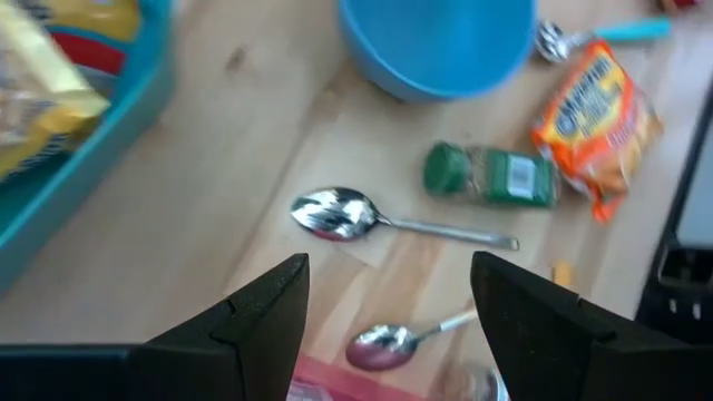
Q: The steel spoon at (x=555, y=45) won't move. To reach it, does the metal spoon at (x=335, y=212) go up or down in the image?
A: Up.
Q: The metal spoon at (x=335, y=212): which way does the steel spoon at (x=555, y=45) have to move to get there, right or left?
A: Left.
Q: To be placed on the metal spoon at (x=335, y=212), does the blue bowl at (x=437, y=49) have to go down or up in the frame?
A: Down.
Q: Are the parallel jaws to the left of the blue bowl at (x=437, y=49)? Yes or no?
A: Yes.
